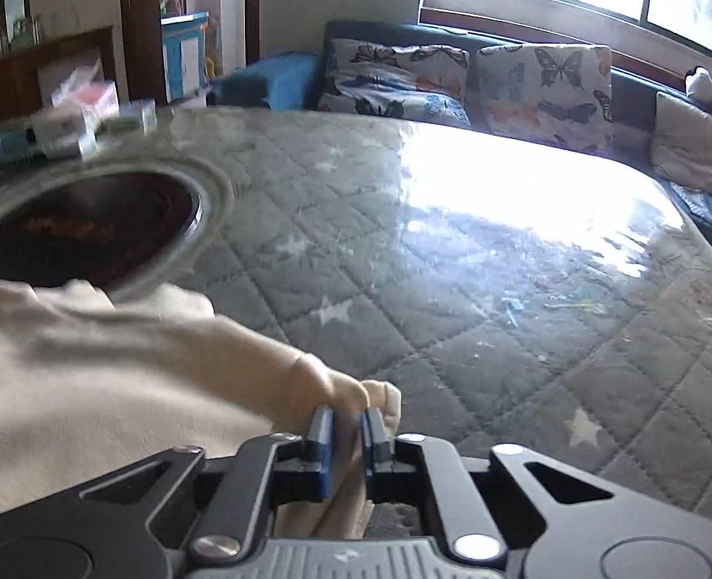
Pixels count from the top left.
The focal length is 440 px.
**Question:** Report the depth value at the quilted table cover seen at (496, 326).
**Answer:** 24.5 centimeters.

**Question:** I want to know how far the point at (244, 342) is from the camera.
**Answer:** 16.9 centimeters.

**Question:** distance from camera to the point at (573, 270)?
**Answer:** 29.8 centimeters.

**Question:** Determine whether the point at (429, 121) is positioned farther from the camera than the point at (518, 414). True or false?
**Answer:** True.

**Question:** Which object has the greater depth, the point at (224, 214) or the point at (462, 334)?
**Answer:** The point at (224, 214).

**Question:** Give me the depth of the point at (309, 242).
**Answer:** 30.3 centimeters.

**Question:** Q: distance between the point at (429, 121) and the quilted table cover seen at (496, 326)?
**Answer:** 152.9 centimeters.

